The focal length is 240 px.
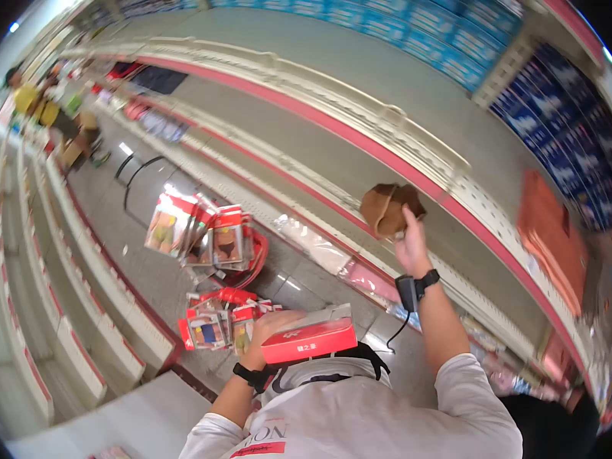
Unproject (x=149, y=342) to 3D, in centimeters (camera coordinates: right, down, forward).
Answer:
(-93.2, 65.9, 105.5)

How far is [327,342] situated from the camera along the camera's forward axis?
28.6cm

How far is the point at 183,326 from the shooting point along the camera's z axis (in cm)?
80.8

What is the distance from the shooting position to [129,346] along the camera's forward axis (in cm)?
86.2

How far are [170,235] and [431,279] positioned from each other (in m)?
0.755

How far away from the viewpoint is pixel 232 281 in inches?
47.20

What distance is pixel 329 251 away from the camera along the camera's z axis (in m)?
1.199

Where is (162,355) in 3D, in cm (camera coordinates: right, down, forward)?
(-85.9, 73.6, 106.5)

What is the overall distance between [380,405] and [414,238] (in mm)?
310

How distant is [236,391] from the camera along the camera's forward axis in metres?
0.355

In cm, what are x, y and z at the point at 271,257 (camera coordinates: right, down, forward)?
(-22.2, 18.0, 149.9)

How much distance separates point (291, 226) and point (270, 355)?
36.94 inches

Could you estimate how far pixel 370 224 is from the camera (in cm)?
46.4

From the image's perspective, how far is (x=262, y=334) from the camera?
40.8 cm

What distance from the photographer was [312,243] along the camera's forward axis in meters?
1.229

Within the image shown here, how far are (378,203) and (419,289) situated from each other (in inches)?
7.43

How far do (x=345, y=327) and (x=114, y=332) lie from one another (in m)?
1.245
